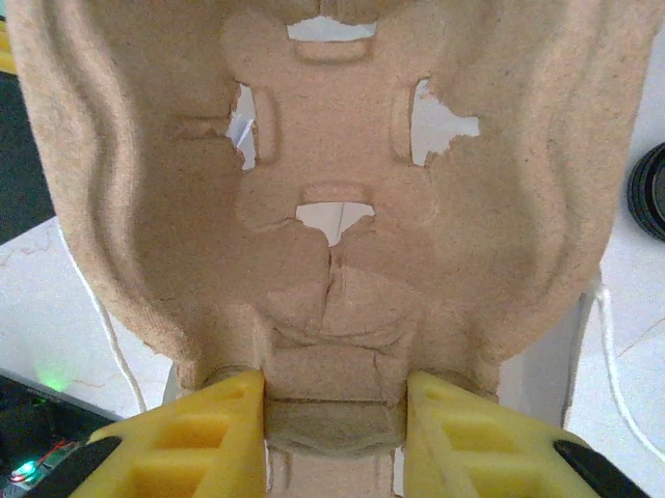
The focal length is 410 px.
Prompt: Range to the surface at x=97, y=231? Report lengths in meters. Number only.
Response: 0.077

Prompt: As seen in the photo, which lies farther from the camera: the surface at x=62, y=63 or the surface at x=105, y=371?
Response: surface at x=105, y=371

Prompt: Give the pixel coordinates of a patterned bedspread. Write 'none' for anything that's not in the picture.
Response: none

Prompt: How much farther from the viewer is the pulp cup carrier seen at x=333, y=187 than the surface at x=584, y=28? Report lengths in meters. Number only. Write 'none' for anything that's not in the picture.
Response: 0.051

